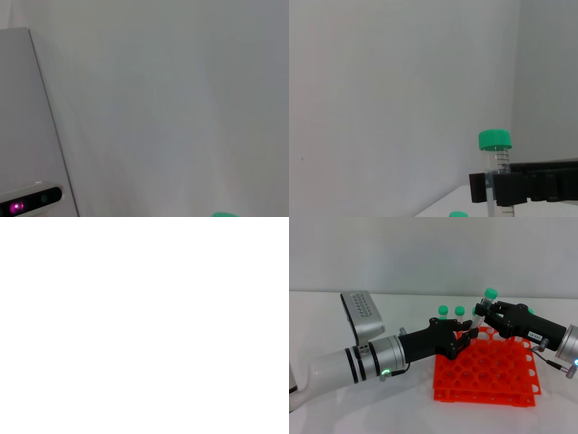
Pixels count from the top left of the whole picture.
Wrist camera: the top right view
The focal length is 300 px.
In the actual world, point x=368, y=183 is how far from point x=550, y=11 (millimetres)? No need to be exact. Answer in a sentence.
Point x=368, y=183 and point x=550, y=11 sit about 816 mm from each other.

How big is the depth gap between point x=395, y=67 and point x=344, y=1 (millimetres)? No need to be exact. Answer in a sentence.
Behind point x=344, y=1, at a greater camera distance, sits point x=395, y=67, by 103 mm.

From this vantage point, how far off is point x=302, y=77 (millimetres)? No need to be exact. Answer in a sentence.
The picture puts point x=302, y=77 at a depth of 388 mm.

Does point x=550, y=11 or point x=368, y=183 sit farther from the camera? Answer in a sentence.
Of point x=550, y=11 and point x=368, y=183, the camera is farther from point x=550, y=11.

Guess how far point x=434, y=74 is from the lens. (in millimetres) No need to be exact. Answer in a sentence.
Looking through the camera, point x=434, y=74 is about 644 mm away.

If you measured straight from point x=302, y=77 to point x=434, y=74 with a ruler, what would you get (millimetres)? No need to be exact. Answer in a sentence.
Measured point to point, point x=302, y=77 and point x=434, y=74 are 309 mm apart.

